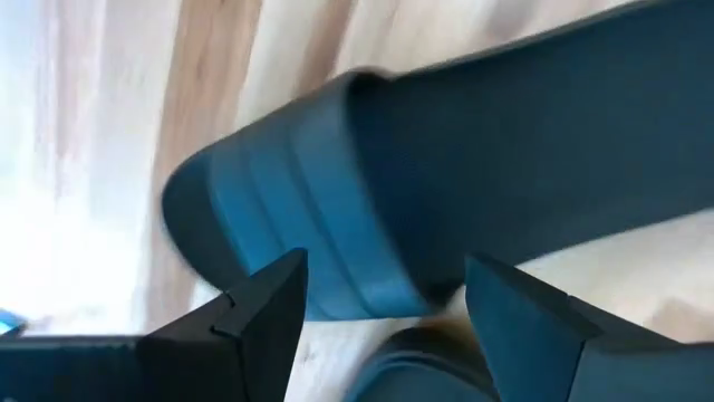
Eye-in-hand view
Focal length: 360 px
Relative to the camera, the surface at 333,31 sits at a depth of 16.5 cm.
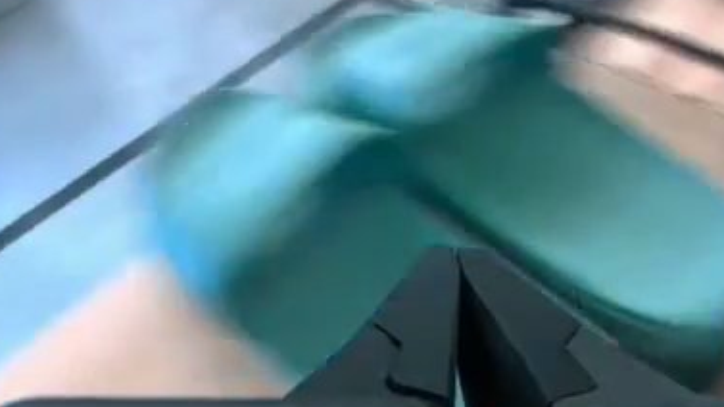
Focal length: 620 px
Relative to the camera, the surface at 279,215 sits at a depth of 24.9 cm.
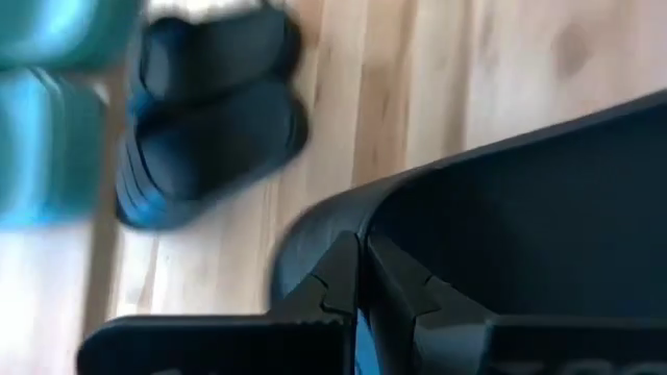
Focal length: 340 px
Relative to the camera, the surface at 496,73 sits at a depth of 24.3 cm.
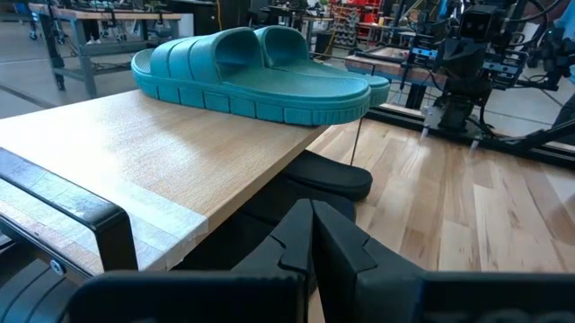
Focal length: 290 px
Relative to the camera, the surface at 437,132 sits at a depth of 66.2 cm.
